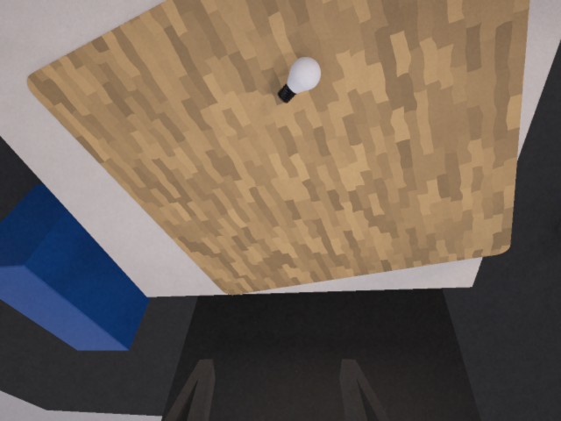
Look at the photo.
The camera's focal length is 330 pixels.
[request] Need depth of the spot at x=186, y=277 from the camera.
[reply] 19.6 inches
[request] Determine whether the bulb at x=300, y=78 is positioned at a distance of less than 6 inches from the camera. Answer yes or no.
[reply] no
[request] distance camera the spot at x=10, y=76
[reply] 11.4 inches
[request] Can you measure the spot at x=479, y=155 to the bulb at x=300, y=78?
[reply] 7.3 inches
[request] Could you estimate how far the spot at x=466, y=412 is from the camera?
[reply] 19.7 inches
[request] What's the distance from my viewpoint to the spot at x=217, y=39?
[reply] 9.8 inches
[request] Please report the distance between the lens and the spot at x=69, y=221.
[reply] 49.9 inches
